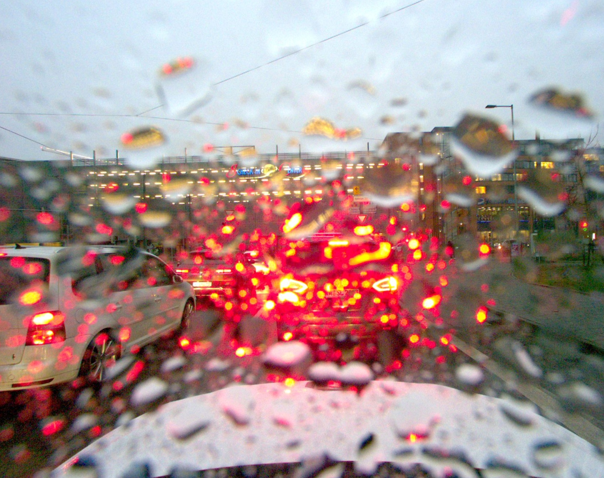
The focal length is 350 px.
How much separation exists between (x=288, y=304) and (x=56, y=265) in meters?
2.60

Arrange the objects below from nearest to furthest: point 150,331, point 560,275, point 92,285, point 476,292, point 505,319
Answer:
point 92,285 < point 150,331 < point 505,319 < point 476,292 < point 560,275

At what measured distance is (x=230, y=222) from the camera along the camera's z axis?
26538 millimetres

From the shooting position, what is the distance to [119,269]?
4509 millimetres

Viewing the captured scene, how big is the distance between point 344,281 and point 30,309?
341 cm

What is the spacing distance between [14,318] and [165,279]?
2.56 metres

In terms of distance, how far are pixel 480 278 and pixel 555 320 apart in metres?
7.25

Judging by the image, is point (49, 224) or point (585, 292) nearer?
point (49, 224)

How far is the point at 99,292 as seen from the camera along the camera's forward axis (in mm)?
4279

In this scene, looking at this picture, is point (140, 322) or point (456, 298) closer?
point (140, 322)

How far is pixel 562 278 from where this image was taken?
454 inches

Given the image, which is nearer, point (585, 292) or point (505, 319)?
point (505, 319)

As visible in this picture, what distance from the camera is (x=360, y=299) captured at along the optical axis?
4743 millimetres

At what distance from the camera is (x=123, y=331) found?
4570 millimetres

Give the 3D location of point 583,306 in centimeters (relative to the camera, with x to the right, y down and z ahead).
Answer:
(602, 141, 704)

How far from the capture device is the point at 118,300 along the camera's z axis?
4489mm

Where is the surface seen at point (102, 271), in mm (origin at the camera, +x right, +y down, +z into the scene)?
(-2192, 354, 4095)

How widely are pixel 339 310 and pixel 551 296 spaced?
693cm

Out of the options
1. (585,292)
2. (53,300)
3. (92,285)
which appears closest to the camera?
(53,300)

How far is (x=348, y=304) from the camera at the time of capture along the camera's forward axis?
15.5ft

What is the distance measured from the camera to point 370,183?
88.4 feet

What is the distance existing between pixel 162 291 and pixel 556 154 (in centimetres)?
1675

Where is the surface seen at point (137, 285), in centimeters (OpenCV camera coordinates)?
(-223, 62, 502)
